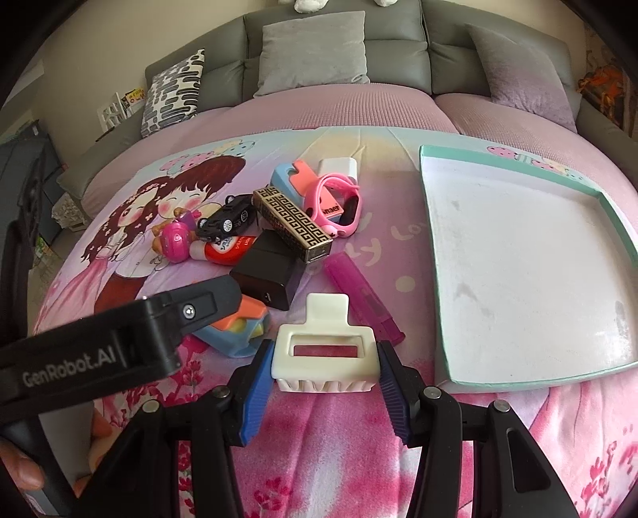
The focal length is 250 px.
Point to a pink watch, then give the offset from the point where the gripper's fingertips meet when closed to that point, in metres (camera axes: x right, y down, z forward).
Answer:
[338, 207], offset (0.011, -0.097, 0.066)

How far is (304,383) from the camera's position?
0.361 feet

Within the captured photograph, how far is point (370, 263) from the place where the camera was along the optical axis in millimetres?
181

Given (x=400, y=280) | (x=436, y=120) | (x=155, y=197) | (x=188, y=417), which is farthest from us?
(x=436, y=120)

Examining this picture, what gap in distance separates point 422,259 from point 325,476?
0.160m

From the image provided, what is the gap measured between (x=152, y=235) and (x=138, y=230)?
0.138ft

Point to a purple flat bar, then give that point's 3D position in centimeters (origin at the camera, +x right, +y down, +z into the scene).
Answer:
(363,294), at (2.6, 0.8, 15.7)

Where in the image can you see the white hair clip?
(325, 355)

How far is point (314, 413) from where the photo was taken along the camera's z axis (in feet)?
0.410

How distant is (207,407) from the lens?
6.7 centimetres

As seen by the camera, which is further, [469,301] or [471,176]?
[471,176]

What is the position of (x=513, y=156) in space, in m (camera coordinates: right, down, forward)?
(0.291, -0.191, 0.254)

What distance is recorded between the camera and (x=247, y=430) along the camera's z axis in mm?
67

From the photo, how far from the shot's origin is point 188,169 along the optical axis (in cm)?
34.2

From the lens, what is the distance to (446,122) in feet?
1.303

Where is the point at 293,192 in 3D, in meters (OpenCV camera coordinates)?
(-0.025, -0.073, 0.190)

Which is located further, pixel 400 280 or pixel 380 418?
pixel 400 280

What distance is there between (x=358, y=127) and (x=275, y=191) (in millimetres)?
261

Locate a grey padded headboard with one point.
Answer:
(398,47)

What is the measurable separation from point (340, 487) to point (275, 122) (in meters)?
0.577

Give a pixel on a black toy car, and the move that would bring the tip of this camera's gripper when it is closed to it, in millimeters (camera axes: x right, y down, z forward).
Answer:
[227,219], offset (-83, -90, 66)

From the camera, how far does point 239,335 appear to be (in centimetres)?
14.8

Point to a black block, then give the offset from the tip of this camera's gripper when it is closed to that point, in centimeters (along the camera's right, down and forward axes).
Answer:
(267, 274), offset (-3.7, -4.1, 2.6)
